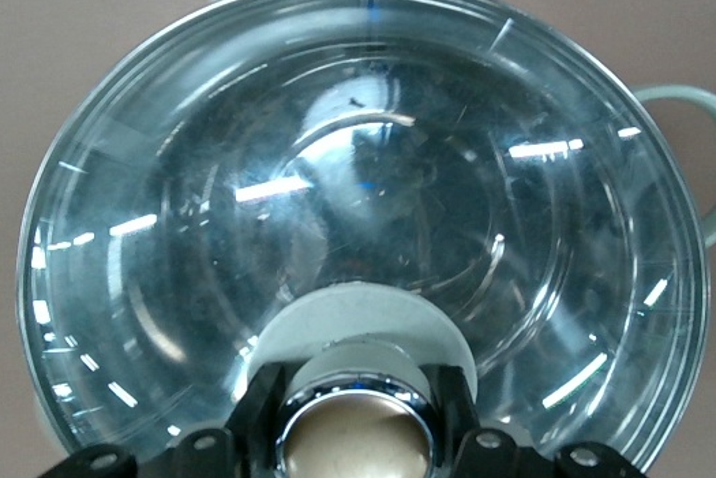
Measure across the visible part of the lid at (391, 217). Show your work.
Physical size ≈ 23.0 cm
Endpoints: (28, 209), (697, 225)
Apparent size = sqrt((697 - 28)^2 + (225 - 209)^2) = 669 px
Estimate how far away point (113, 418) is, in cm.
20.2
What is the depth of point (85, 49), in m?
0.299
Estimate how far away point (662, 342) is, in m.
0.195
